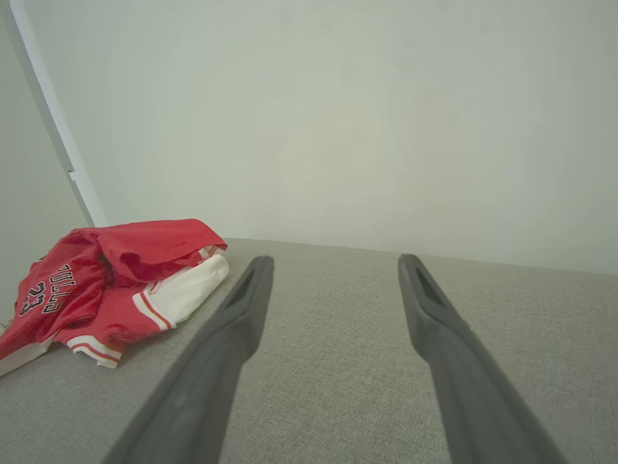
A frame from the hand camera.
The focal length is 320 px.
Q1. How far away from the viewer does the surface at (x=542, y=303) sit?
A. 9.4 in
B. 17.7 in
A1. A. 9.4 in

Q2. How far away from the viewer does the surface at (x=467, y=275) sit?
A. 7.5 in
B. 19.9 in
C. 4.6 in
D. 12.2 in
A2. D. 12.2 in

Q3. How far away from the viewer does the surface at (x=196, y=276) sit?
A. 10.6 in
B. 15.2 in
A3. B. 15.2 in

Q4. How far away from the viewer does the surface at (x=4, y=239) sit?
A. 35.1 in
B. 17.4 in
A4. A. 35.1 in

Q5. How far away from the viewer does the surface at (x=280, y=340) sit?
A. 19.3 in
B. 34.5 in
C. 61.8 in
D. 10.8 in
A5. D. 10.8 in

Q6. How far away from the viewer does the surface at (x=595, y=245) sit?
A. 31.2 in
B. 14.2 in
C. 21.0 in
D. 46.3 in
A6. B. 14.2 in

